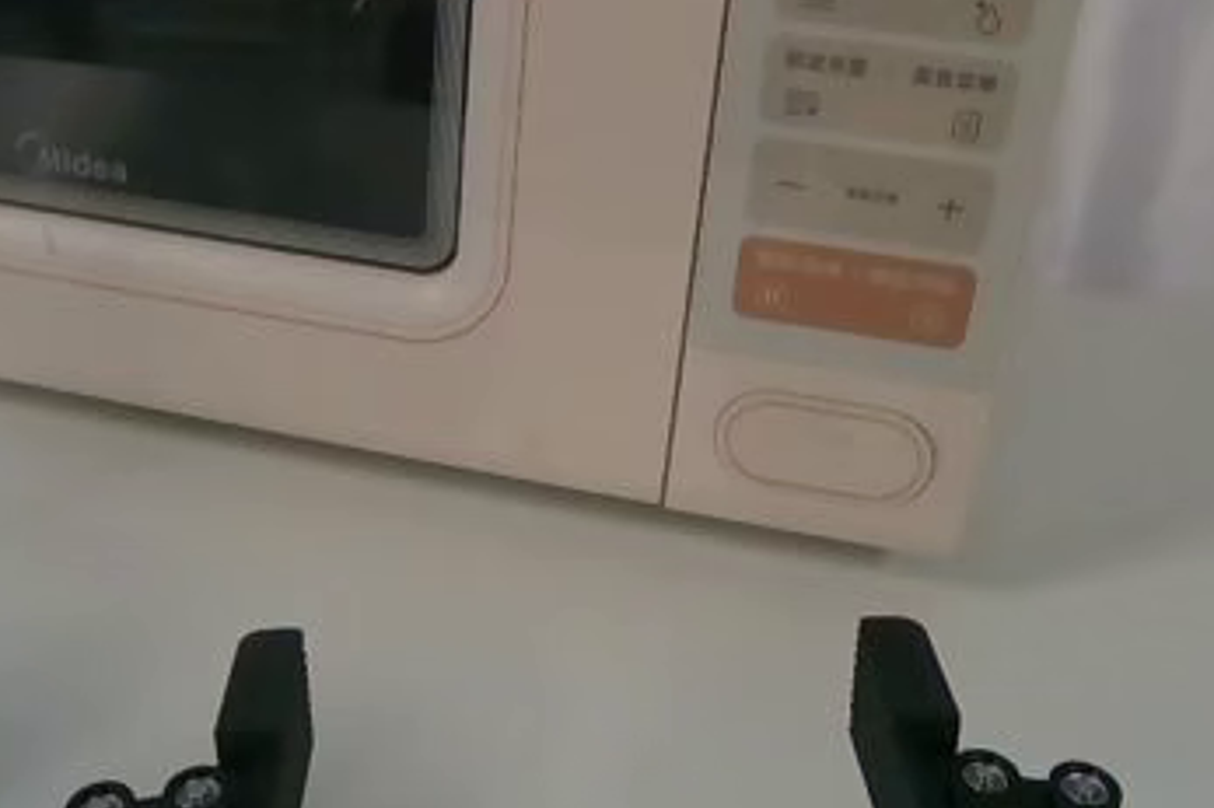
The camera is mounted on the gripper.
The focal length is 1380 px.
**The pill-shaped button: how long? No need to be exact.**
0.06 metres

